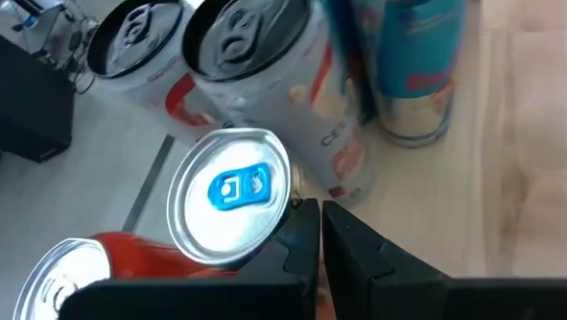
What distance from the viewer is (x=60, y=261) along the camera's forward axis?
0.475ft

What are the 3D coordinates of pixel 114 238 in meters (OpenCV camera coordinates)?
(-0.079, 0.037, 0.147)

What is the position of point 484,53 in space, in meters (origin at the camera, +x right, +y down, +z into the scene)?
(0.191, -0.101, 0.287)

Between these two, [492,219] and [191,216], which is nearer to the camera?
[191,216]

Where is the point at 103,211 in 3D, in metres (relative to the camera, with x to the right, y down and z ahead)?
(-0.911, 0.262, 1.585)

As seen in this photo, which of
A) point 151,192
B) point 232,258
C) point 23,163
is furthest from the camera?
point 23,163

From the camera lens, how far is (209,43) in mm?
120

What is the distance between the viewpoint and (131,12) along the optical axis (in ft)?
0.493

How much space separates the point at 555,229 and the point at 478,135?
87 mm

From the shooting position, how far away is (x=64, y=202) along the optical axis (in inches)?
67.92

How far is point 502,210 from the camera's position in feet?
0.753

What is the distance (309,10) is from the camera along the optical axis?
0.351 ft

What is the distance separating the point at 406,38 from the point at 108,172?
185.4 centimetres

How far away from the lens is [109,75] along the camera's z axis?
5.30 inches

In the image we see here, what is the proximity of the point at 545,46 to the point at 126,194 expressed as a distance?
168.6 centimetres

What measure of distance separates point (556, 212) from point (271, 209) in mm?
231

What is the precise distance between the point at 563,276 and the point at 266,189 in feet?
0.738

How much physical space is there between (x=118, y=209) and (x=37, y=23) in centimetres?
218.3

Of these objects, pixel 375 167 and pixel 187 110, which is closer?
pixel 187 110

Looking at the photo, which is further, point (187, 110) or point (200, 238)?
point (187, 110)

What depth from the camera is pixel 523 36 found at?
0.279 metres

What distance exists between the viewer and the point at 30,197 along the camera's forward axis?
72.86 inches

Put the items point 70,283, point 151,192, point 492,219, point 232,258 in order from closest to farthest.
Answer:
1. point 232,258
2. point 70,283
3. point 492,219
4. point 151,192
